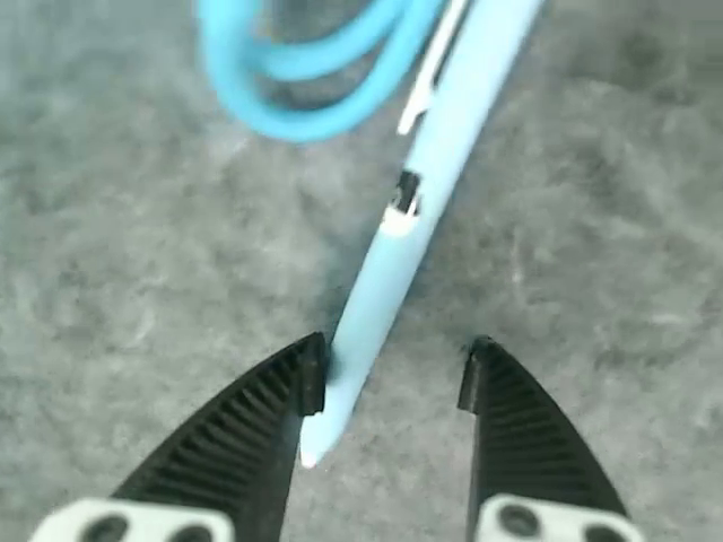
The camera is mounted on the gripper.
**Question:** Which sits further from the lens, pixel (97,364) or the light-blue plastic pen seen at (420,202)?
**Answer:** Pixel (97,364).

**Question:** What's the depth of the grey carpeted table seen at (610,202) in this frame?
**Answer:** Approximately 11.3 centimetres.

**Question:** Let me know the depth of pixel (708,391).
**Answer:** Approximately 13.0 centimetres.

